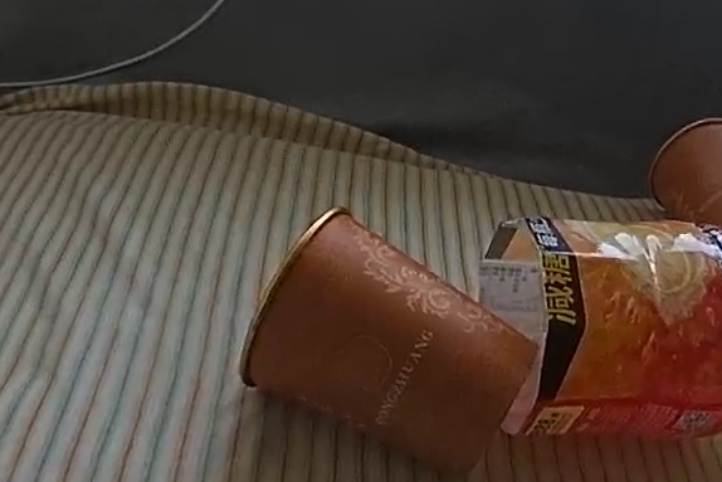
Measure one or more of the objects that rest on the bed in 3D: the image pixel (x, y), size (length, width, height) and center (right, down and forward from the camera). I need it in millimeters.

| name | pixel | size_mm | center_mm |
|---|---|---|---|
| brown paper cup | [349, 327] | [82, 41, 62] | [8, 43, 248] |

